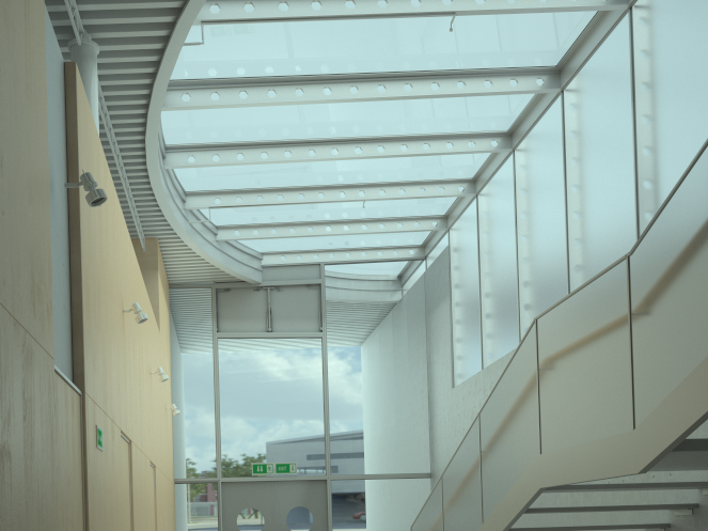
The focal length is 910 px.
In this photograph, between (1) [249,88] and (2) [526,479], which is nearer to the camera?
(2) [526,479]

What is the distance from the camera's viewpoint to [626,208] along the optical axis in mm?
9199

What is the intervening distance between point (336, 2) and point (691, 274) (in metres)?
5.28

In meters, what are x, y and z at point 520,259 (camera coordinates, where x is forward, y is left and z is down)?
(12.21, -2.14, -0.04)

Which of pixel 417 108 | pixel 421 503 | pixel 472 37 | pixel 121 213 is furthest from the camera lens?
pixel 421 503

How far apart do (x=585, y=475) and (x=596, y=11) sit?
5.74 m

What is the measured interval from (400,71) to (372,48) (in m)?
0.65

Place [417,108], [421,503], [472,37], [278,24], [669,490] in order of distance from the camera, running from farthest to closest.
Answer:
[421,503] > [417,108] > [472,37] > [278,24] > [669,490]

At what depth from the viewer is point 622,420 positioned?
5288 mm

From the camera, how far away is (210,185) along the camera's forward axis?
1351cm

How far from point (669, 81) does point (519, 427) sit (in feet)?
11.2

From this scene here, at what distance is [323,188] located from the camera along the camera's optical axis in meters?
14.1

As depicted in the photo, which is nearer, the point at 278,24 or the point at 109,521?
the point at 109,521

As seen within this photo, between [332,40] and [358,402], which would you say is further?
[358,402]

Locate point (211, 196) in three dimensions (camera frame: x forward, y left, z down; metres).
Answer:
(13.79, 2.04, -0.93)

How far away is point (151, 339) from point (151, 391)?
29.3 inches

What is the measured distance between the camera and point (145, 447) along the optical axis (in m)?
9.94

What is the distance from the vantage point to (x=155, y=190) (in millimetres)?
11820

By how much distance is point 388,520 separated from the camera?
1613 cm

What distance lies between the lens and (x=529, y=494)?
22.0ft

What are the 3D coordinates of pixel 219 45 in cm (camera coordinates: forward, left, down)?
(976, 132, -204)

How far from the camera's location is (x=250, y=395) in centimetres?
1644

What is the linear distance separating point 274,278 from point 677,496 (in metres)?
10.6
